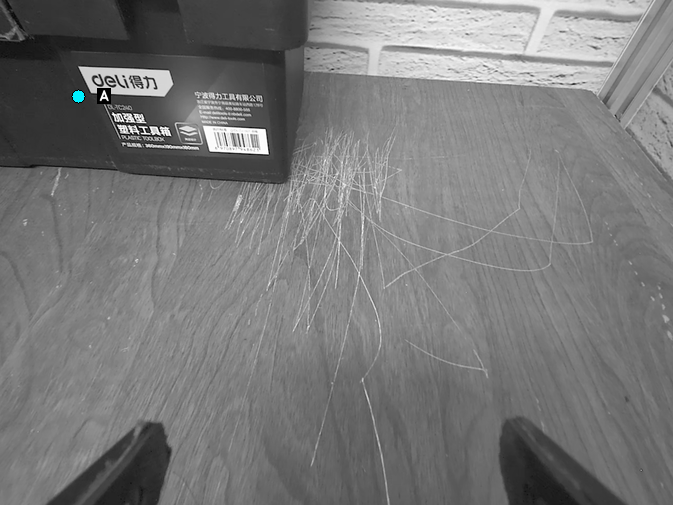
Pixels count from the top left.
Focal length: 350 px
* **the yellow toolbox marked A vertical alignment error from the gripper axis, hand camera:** up: 0.066 m
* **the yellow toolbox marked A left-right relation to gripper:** left
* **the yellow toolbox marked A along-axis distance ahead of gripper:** 0.175 m
